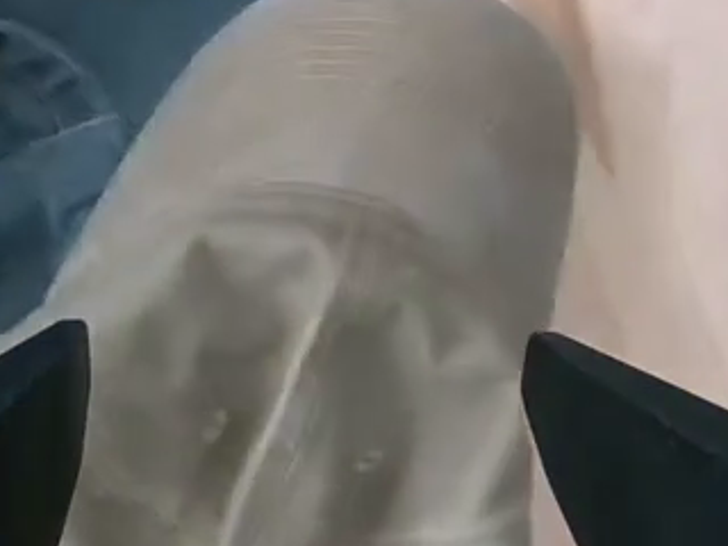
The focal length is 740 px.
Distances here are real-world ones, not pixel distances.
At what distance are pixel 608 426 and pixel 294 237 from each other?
104mm

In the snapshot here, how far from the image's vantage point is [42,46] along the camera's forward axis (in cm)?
23.0

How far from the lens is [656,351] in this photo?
0.892 ft

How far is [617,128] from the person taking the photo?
28.0 cm

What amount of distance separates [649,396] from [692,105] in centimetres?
22.9

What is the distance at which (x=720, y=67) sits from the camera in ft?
0.95

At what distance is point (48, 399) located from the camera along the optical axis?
0.08 meters

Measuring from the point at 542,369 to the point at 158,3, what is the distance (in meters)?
0.20

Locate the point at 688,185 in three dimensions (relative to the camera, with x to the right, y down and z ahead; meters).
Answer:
(0.116, -0.032, 0.282)

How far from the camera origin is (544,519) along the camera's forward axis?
0.847ft

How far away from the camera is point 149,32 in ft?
0.81

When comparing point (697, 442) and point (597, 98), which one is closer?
point (697, 442)

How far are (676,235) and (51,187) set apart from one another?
0.723 feet

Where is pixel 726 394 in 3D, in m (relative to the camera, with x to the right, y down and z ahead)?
(0.124, 0.042, 0.275)

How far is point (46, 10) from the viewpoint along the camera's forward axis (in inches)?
9.03

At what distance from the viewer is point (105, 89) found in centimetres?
24.2

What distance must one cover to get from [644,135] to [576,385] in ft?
0.68

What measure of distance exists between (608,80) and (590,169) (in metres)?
0.04

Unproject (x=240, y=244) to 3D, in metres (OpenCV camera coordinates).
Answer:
(-0.031, -0.007, 0.179)
